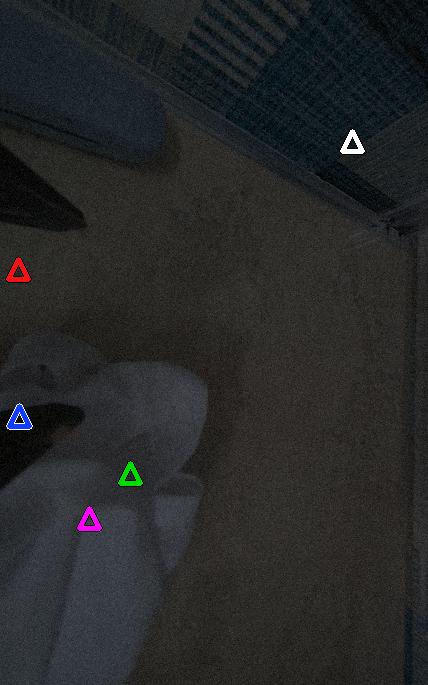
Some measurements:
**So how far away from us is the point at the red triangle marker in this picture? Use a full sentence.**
Looking through the camera, the point at the red triangle marker is about 18.6 cm away.

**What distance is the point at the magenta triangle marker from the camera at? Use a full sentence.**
Seen from the camera, the point at the magenta triangle marker lies at a depth of 12.4 cm.

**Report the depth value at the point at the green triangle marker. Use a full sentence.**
Seen from the camera, the point at the green triangle marker lies at a depth of 14.1 cm.

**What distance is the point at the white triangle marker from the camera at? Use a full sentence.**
From where the picture was taken, the point at the white triangle marker is about 31.8 cm away.

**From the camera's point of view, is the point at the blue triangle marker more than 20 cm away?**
no

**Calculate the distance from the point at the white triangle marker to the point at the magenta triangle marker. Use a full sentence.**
The vector from the point at the white triangle marker to the point at the magenta triangle marker has a length of 41.8 cm.

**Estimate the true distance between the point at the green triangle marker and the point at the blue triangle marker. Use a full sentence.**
Going straight from the point at the green triangle marker to the point at the blue triangle marker covers 6.6 cm.

